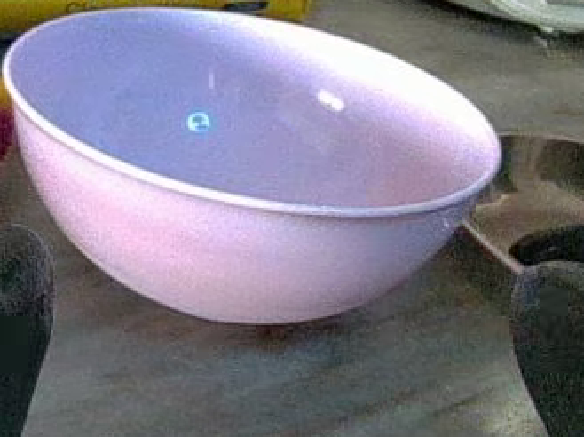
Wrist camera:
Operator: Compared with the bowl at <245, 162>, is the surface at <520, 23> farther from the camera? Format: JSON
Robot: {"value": true}
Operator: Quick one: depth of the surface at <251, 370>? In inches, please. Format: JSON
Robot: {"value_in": 8}
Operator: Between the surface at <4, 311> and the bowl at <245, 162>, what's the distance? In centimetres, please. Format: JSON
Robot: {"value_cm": 18}
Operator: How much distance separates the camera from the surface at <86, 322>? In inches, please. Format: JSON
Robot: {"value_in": 8}
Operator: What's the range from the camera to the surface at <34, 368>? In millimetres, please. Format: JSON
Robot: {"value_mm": 93}
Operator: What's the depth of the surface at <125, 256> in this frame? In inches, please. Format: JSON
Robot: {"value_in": 7}
